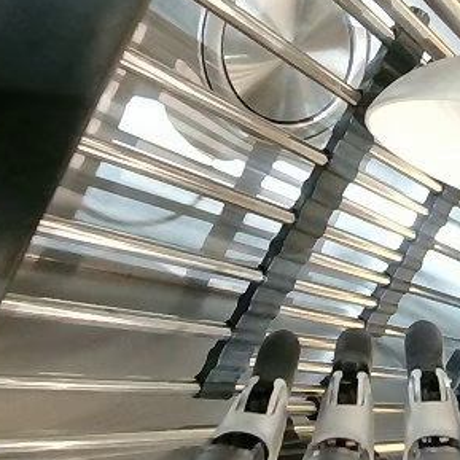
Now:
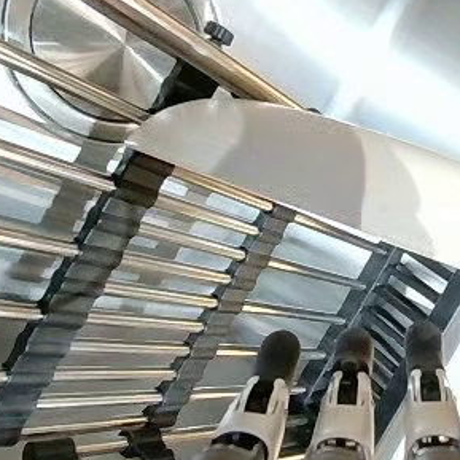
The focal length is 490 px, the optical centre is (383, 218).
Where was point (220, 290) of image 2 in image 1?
[392, 269]
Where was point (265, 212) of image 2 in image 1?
[435, 193]
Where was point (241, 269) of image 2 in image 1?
[411, 249]
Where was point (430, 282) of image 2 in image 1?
out of view
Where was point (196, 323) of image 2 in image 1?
[370, 300]
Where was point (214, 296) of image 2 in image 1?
[386, 274]
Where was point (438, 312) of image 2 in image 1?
out of view
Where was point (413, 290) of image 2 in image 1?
out of view
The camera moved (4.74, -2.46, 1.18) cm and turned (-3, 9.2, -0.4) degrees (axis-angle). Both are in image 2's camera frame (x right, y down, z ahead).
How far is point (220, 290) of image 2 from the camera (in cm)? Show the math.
Match in image 1: (392, 269)
Lens distortion: small
With the camera's turn undone = (392, 269) rotated by (3, -9.2, 0.4) degrees = (313, 243)
Shift in x = 313 − 220 = 93 px
Pixels from centre = 313 − 383 = -70 px
Depth = (focal length × move right − pixels from centre × move ahead) / shift = (490 × 4.74 − (-70) × 1.18) / 93 = (2322.6 − (-82.6)) / 93 = 2405.2 / 93 = 25.9 cm
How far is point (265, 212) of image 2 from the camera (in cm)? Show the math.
Match in image 1: (435, 193)
Lens distortion: small
With the camera's turn undone = (435, 193) rotated by (3, -9.2, 0.4) degrees = (356, 167)
Shift in x = 356 − 265 = 91 px
Pixels from centre = 356 − 383 = -27 px
Depth = (focal length × move right − pixels from centre × move ahead) / shift = (490 × 4.74 − (-27) × 1.18) / 91 = (2322.6 − (-31.86)) / 91 = 2354.46 / 91 = 25.9 cm
